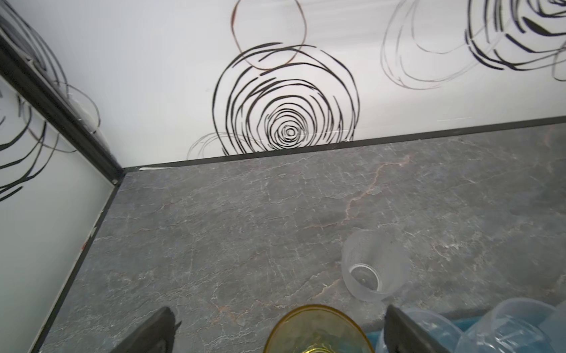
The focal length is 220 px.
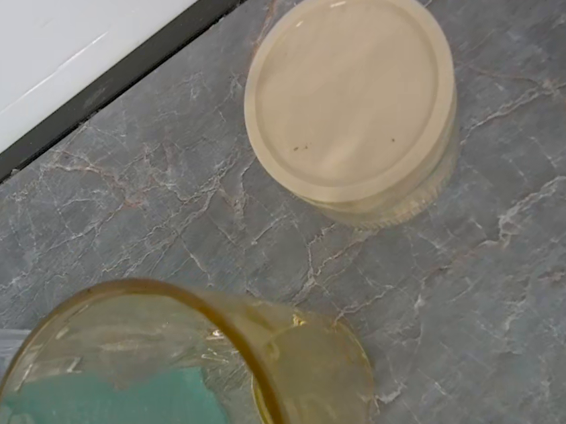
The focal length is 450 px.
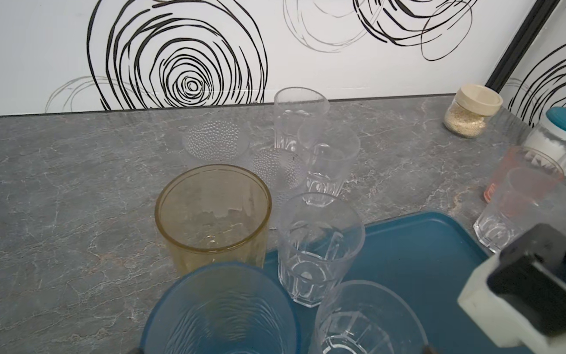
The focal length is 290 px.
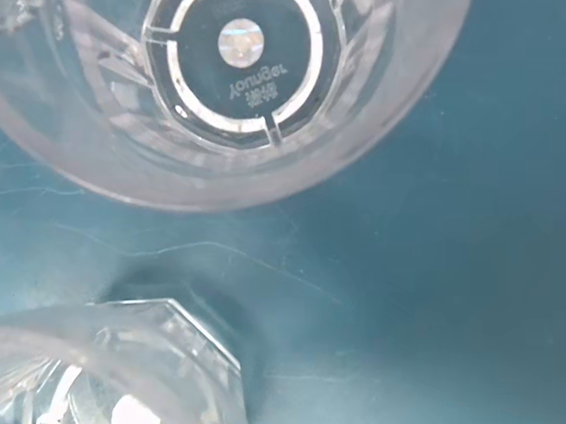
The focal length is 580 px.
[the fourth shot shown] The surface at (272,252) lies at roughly 175 mm from the camera.
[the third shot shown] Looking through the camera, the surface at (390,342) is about 240 mm away.
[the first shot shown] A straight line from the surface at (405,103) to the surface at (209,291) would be 500 mm long.
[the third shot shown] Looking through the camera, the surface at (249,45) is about 568 mm away.
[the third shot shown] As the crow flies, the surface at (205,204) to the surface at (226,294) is 82 mm.
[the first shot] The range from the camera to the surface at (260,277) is 335 mm.
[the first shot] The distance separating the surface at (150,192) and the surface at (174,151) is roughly 113 mm.
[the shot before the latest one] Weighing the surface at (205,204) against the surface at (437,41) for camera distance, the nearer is the surface at (205,204).
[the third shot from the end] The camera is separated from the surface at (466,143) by 215 mm.
